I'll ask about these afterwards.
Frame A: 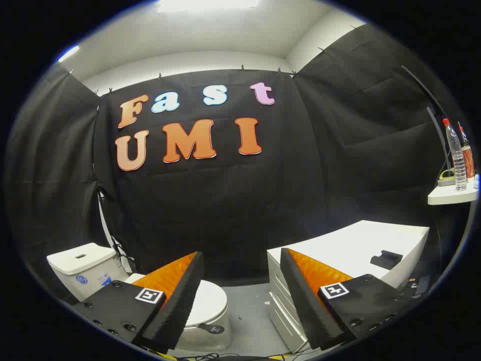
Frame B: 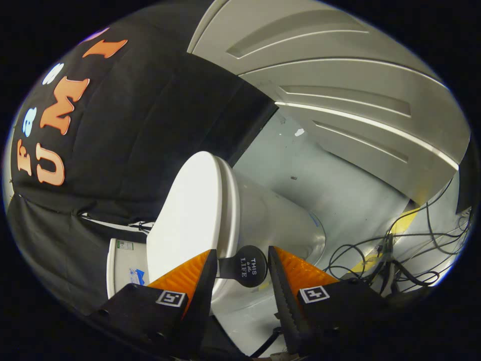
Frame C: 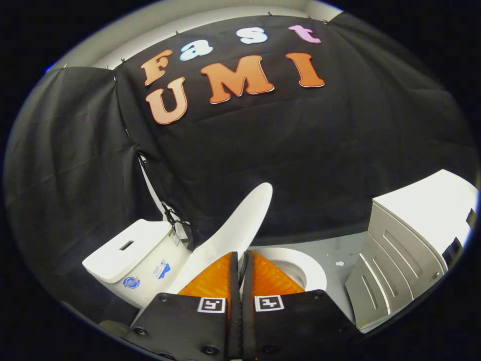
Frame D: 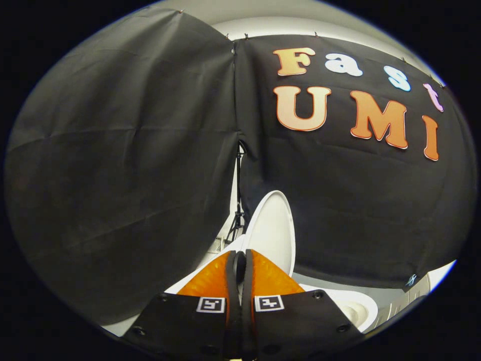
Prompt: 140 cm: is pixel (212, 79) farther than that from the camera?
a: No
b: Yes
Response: a

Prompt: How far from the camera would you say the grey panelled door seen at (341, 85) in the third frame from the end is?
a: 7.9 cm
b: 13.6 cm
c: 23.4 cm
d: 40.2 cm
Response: b

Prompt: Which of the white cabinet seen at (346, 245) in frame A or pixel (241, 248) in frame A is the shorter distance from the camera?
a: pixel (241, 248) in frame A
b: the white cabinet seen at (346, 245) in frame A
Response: b

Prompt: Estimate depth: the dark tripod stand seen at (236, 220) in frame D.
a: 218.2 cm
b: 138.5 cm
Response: b

